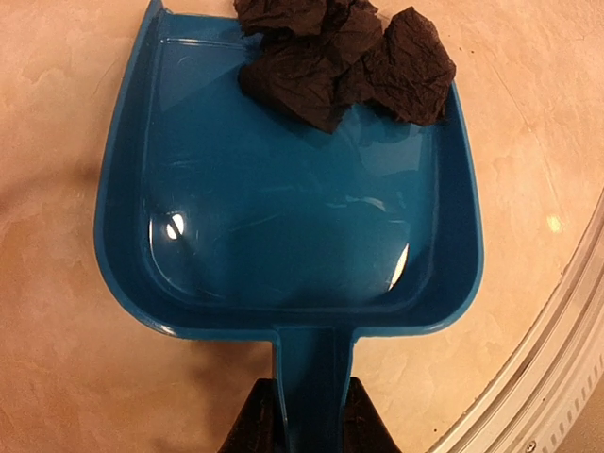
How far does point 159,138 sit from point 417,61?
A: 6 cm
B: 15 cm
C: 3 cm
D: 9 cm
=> D
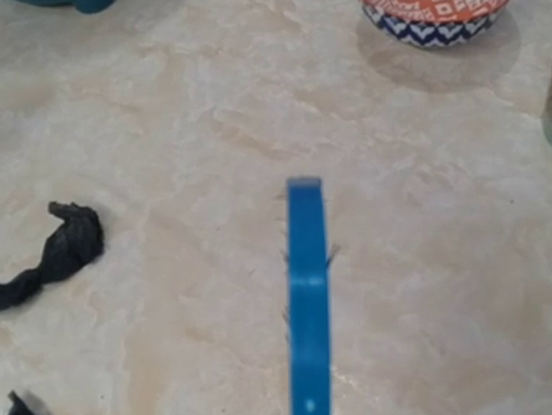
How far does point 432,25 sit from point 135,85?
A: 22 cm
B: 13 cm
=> A
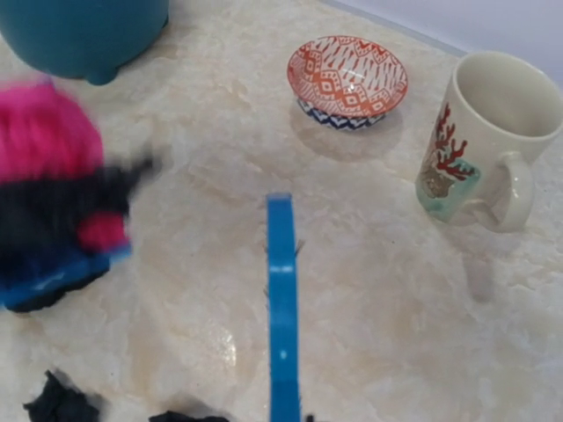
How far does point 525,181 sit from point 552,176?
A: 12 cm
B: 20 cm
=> B
